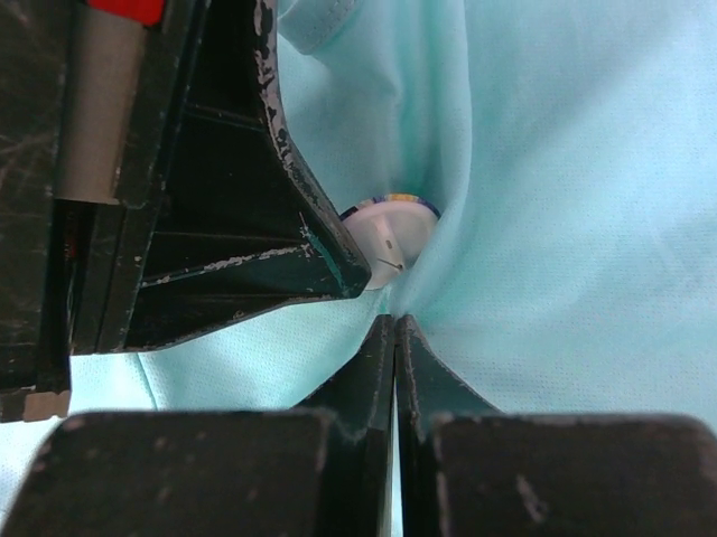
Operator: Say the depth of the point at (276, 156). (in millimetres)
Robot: 102 mm.
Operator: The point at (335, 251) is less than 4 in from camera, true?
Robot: No.
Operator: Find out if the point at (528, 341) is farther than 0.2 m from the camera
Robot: No.
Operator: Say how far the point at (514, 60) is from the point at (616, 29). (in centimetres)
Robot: 3.6 cm.
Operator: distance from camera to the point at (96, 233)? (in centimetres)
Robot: 8.5 cm.
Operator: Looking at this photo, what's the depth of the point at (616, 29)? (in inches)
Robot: 6.3 in.
